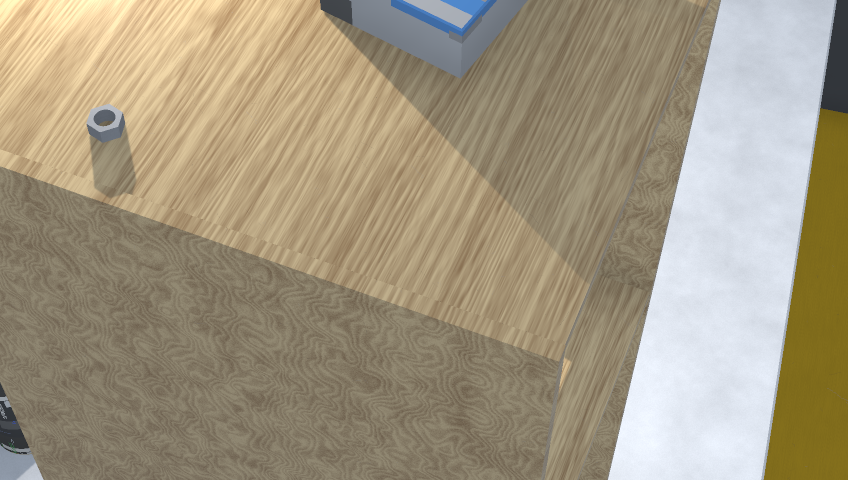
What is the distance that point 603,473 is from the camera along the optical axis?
3.503 feet

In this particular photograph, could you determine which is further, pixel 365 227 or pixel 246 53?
pixel 246 53

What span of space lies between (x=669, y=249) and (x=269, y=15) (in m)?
0.670

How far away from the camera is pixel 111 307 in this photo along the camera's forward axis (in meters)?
0.639

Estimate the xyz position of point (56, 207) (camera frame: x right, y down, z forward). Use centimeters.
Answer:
(-14.5, -1.3, 58.9)

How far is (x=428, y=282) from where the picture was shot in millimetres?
551

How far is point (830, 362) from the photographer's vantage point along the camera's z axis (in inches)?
86.86

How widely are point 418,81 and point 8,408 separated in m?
0.569

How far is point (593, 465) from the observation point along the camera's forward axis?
3.492ft

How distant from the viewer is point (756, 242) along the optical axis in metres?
1.240

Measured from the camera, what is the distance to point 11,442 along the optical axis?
3.618ft

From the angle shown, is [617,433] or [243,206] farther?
[617,433]

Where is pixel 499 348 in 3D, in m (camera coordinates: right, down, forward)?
(0.027, 0.039, 0.540)

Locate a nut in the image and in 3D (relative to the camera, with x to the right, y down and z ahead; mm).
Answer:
[103,116], at (-127, -49, 593)

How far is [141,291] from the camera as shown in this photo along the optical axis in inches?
24.27

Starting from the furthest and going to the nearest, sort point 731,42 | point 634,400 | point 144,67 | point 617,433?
point 731,42 → point 634,400 → point 617,433 → point 144,67

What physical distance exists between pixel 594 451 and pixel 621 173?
0.500 meters

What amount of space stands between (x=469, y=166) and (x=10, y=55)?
0.644 ft
